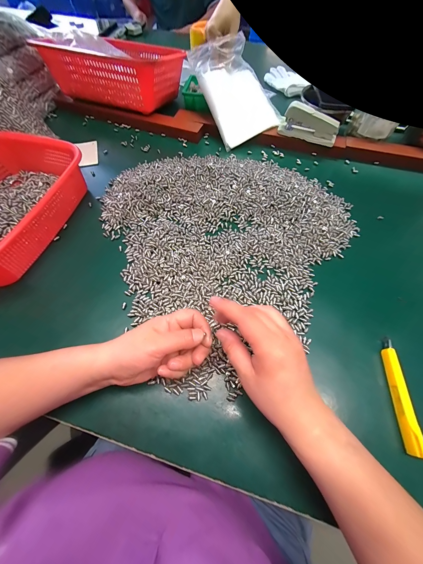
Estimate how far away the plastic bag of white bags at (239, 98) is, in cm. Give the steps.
Edges: (209, 41), (253, 137)
Physical size ≈ 23.8 cm
Size in the image = √((253 − 209)² + (137 − 41)²) = 106 px
Focal length ≈ 210 px
Depth = focal length × physical size / size in the image = 210 × 23.8 / 106 = 47.2 cm
